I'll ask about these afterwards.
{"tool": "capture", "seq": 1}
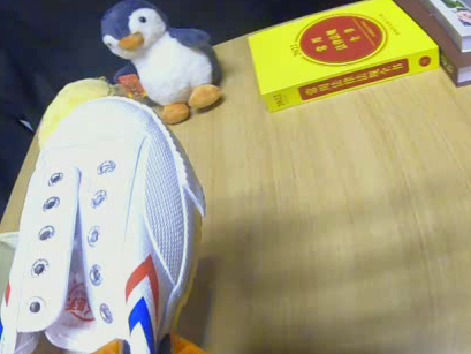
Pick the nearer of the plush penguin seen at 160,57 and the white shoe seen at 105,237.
The white shoe
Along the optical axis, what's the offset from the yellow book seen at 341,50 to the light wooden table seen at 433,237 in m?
About -0.163 meters
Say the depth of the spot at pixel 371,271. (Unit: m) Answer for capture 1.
About 0.352 meters
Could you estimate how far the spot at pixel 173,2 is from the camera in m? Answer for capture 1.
About 0.694 meters
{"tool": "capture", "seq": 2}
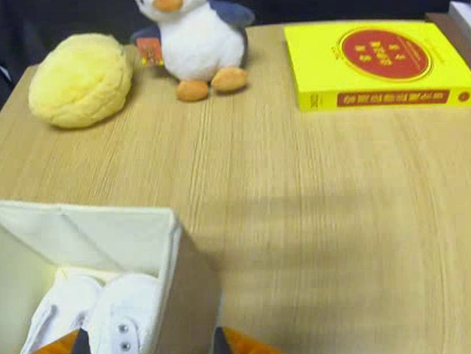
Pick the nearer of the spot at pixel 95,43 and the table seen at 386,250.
The table seen at 386,250
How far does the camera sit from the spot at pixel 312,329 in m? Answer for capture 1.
About 0.336 meters
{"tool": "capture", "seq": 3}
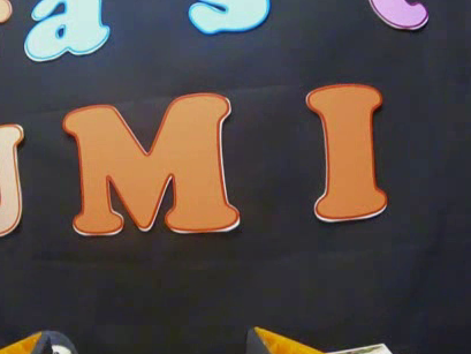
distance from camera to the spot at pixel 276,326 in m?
About 0.752 meters
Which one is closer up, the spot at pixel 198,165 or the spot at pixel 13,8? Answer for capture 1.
The spot at pixel 198,165
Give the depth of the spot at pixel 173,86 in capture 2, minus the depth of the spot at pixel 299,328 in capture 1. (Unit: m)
0.240 meters
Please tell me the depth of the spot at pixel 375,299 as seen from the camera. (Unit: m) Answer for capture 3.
About 0.740 meters
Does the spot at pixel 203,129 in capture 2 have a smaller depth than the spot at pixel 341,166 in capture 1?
No
